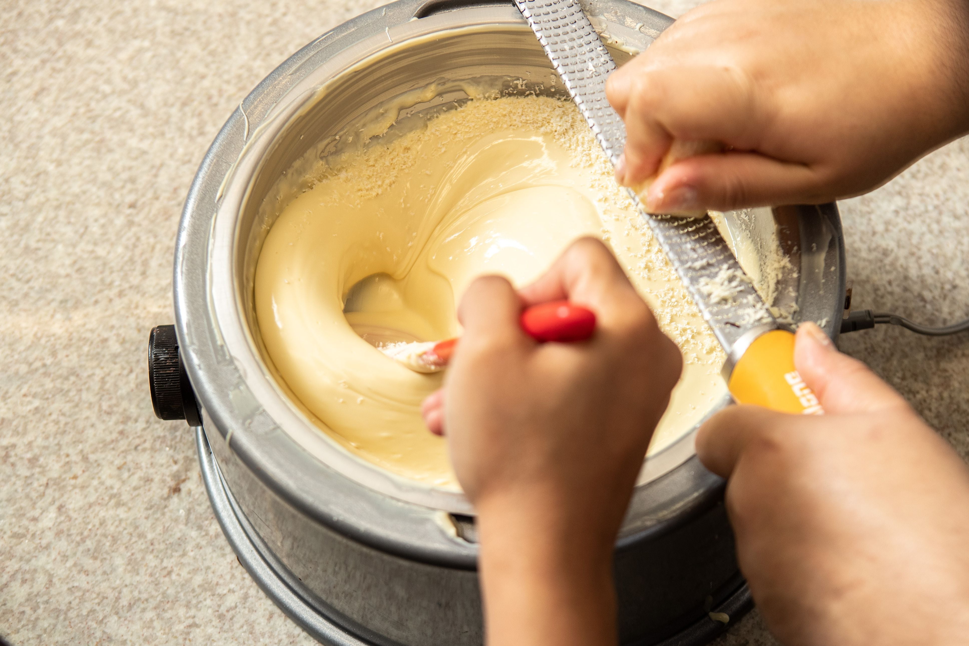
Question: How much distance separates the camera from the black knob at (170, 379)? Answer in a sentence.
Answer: The distance between the lens and the black knob at (170, 379) is 492 mm.

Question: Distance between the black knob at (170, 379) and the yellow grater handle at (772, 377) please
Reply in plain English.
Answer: Straight-line distance, the black knob at (170, 379) to the yellow grater handle at (772, 377): 272 mm.

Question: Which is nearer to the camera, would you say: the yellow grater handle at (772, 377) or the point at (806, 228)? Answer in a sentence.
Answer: In the comparison between the yellow grater handle at (772, 377) and the point at (806, 228), the closer to the camera is the yellow grater handle at (772, 377).

